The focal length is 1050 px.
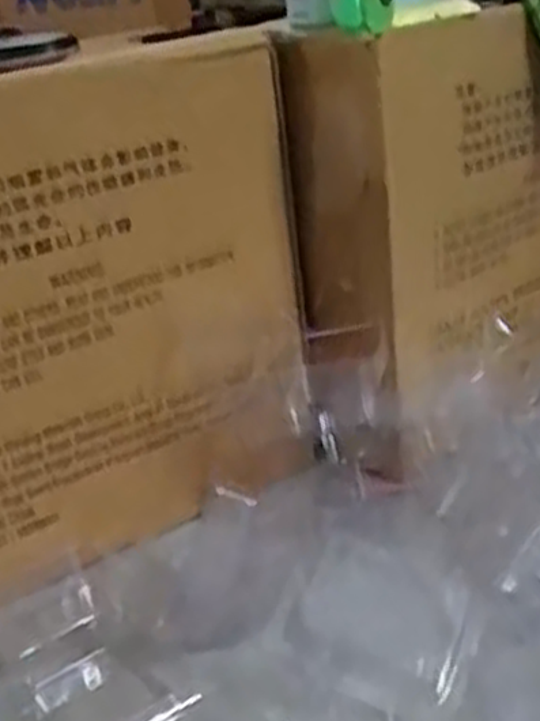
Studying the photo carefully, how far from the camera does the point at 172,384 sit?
0.615 metres

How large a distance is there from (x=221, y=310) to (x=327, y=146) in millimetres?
113

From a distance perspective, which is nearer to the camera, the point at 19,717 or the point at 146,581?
the point at 19,717

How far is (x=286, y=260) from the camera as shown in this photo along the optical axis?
63.3 centimetres

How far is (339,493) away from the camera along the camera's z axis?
0.584 meters

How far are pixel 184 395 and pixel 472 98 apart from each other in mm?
242

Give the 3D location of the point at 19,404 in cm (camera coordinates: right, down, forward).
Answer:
(-13.3, 2.4, 56.8)

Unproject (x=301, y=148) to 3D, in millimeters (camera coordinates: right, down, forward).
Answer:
(19, -123, 616)

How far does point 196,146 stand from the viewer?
1.922 feet

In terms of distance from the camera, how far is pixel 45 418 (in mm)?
577

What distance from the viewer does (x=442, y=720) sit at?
461 mm

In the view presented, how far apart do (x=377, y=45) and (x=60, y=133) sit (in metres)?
0.174

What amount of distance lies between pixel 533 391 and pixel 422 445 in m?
0.116

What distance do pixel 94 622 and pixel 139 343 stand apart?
0.510 feet

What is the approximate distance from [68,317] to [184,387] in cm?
8.4

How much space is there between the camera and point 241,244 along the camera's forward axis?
616mm

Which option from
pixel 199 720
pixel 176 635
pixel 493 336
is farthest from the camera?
pixel 493 336

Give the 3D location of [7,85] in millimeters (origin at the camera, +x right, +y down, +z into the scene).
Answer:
(-127, -133, 519)

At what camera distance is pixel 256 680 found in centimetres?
49.7

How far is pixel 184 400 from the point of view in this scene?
62.1cm

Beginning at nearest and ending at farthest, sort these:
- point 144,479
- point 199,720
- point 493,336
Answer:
point 199,720
point 144,479
point 493,336

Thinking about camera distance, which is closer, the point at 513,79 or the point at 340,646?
the point at 340,646
